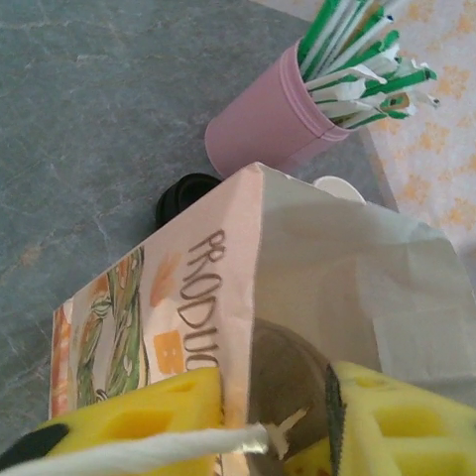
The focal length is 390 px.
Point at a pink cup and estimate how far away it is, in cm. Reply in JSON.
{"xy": [273, 126], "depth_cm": 38.6}
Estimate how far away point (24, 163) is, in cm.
32.4
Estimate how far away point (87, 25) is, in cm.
40.2
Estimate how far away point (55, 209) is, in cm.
32.9
